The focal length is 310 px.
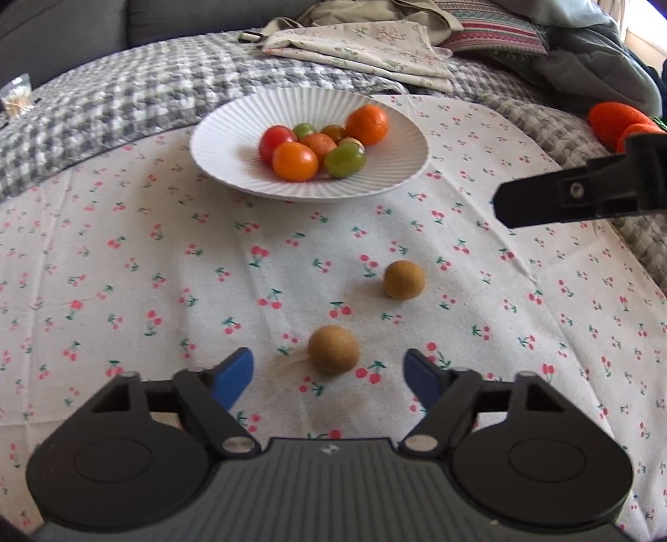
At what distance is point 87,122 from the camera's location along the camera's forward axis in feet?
0.876

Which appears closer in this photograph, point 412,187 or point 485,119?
point 412,187

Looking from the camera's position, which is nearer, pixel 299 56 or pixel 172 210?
pixel 172 210

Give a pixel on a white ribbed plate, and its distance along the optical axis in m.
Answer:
(220, 146), 0.250 m

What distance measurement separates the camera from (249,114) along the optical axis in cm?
28.9

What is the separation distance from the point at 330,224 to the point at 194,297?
11.6 cm

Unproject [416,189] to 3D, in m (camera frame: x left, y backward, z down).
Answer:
(-0.083, -0.279, -0.086)

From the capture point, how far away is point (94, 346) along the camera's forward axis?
163mm

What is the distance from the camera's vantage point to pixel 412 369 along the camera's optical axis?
12.7 cm

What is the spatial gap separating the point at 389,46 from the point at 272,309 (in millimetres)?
545

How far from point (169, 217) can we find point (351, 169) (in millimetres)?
158

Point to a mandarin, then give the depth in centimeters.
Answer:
[367,124], 25.8 centimeters

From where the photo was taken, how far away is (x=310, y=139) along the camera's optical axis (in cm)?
25.2

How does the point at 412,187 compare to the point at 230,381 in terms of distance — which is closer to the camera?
the point at 230,381

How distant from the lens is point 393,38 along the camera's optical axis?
1.486 feet

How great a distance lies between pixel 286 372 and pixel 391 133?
0.248 meters

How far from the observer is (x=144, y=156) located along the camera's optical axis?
285 mm

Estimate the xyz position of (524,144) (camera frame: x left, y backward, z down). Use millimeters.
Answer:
(-272, -339, -189)

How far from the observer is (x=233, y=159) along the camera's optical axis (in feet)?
0.810
